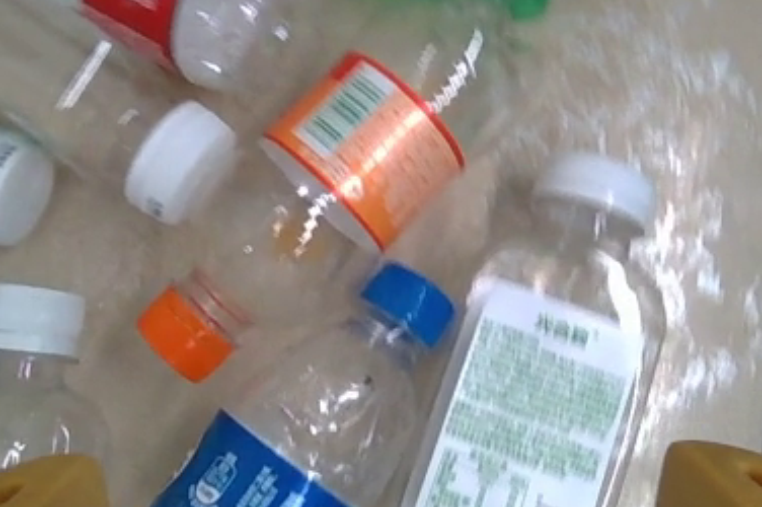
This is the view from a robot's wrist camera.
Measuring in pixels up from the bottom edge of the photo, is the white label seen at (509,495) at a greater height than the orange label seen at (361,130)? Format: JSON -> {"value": "no"}
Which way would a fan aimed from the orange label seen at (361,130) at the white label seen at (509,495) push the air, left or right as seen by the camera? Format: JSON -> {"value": "right"}
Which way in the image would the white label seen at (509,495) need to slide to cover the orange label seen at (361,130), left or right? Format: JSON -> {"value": "left"}
